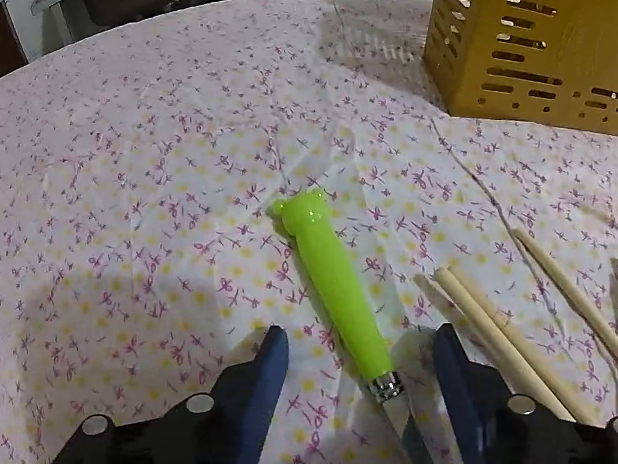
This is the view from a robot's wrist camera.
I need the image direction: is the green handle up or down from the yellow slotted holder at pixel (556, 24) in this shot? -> down
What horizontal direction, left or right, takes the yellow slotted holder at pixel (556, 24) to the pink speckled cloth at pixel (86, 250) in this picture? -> left
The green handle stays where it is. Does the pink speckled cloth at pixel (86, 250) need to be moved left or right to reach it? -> right
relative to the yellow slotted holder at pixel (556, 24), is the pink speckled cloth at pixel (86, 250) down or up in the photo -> down
